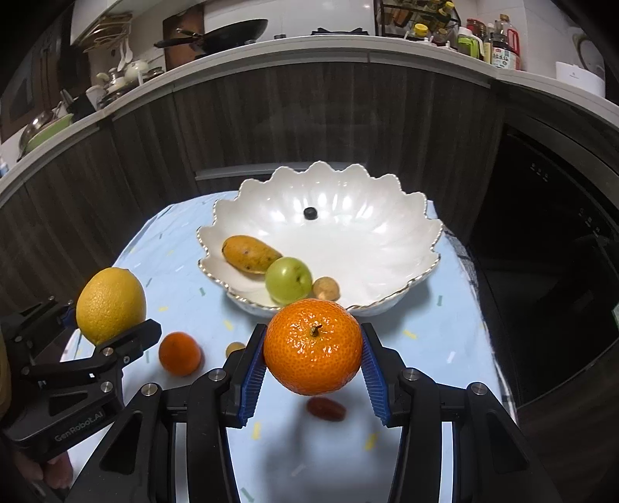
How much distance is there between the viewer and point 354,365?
95 mm

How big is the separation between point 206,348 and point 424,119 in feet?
2.310

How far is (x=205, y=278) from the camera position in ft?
0.968

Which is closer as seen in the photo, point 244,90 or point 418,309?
point 418,309

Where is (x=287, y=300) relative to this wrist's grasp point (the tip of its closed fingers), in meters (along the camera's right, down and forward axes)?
(-0.026, -0.004, 0.101)

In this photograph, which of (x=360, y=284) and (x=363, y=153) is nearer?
(x=360, y=284)

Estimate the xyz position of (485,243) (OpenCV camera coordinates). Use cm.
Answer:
(54.8, -7.6, 61.3)

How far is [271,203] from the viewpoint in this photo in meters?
0.356

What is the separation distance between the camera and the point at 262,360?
0.327 ft

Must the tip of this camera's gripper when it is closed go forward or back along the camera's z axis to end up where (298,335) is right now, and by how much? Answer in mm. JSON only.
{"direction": "back", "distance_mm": 35}

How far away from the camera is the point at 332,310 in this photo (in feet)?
0.340

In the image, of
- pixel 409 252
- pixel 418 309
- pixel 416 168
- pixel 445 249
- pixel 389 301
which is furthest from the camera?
pixel 416 168

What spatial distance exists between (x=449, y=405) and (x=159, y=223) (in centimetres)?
49.9

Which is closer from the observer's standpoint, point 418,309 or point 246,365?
point 246,365

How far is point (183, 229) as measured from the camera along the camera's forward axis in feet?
1.223

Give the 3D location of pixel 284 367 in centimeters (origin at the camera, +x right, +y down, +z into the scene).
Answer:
(-1.2, 4.1, 9.2)

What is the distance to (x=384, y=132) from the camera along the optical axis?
56.4cm

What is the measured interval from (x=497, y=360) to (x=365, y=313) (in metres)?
0.162

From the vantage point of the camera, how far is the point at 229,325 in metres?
0.245

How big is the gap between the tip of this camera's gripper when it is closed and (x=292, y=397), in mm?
100

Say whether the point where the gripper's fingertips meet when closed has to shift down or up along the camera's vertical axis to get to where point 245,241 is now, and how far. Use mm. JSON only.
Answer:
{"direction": "up", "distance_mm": 66}

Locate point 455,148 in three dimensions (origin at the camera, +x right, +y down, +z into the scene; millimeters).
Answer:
(418, -348, 546)

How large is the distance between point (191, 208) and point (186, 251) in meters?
0.134

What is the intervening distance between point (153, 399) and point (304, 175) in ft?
1.203

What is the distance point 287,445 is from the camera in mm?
156

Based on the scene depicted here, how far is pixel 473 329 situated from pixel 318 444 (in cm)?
19.1

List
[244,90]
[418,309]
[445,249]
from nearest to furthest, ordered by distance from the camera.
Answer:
[418,309] → [445,249] → [244,90]
